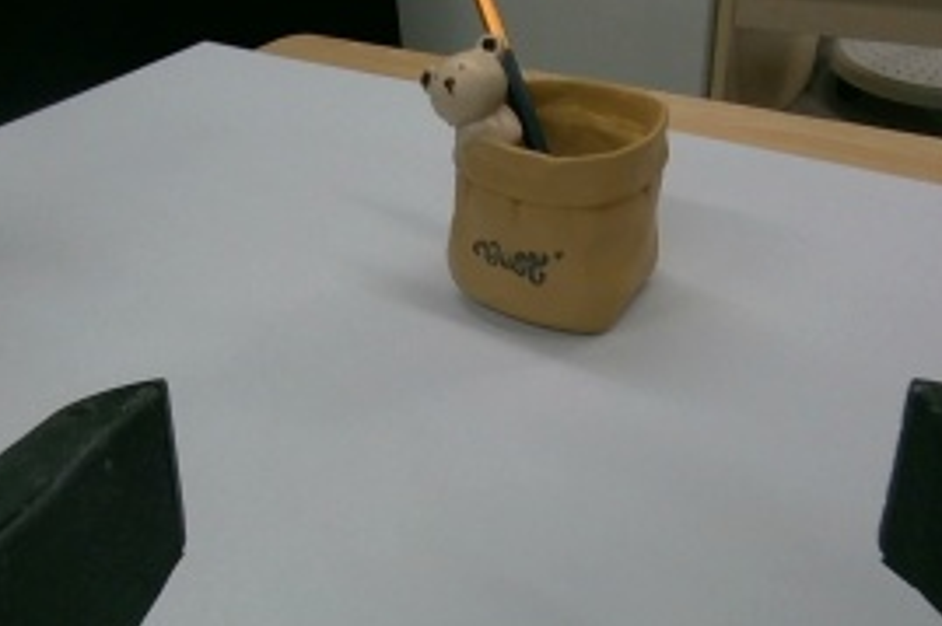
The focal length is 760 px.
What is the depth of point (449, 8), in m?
1.63
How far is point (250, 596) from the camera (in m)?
0.22
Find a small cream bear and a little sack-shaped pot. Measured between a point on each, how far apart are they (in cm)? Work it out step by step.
Small cream bear: at (463, 85), depth: about 25.7 cm
Little sack-shaped pot: at (551, 246), depth: about 27.4 cm
Offset in the image plane: about 6.1 cm
Depth offset = 27.4 - 25.7 = 1.7 cm
Distance = sqrt(offset in the image plane^2 + depth offset^2) = sqrt(6.1^2 + 1.7^2) = 6.3 cm
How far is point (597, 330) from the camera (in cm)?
29.5
